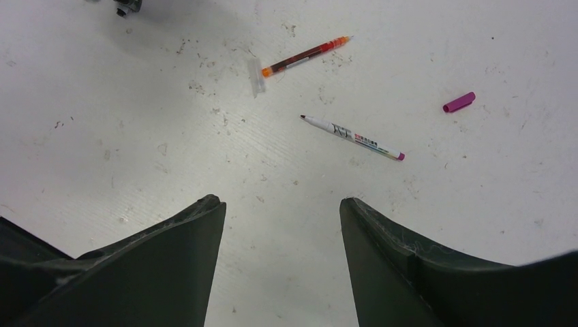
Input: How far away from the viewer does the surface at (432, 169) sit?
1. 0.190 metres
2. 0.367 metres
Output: 2. 0.367 metres
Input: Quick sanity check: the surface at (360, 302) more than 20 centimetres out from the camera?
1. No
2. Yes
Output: 1. No
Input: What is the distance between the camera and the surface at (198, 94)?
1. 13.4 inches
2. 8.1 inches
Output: 1. 13.4 inches
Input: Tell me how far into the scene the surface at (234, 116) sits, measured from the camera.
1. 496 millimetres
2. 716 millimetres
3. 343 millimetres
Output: 3. 343 millimetres
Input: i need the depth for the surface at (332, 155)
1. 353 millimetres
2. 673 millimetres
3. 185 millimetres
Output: 1. 353 millimetres
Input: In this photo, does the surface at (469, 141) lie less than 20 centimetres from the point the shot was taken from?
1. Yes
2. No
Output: 2. No
